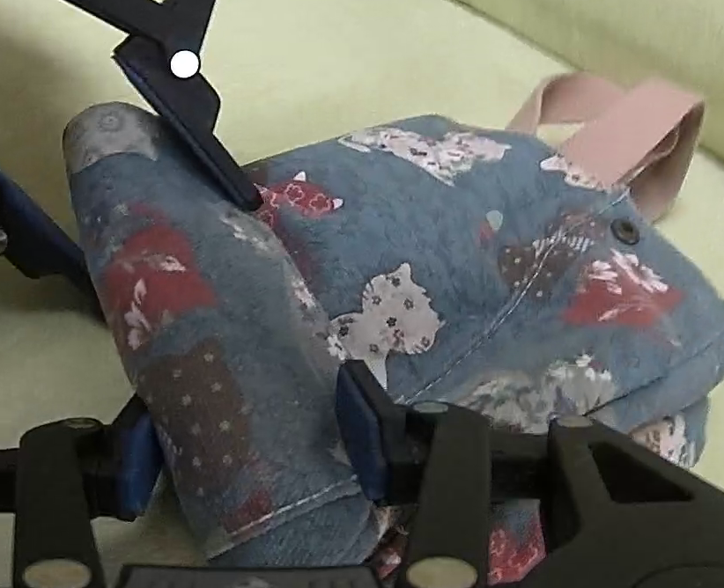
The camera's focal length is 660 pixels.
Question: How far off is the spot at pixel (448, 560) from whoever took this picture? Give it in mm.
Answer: 65 mm

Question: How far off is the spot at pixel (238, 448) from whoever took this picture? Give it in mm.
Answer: 117 mm

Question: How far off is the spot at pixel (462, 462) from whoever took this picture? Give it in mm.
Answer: 87 mm

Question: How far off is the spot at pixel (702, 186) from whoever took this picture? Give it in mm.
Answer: 406 mm

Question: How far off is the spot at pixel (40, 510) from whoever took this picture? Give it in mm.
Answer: 69 mm

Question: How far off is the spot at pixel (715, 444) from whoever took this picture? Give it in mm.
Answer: 226 mm

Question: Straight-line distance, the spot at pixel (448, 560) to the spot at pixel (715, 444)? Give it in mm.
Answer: 209 mm

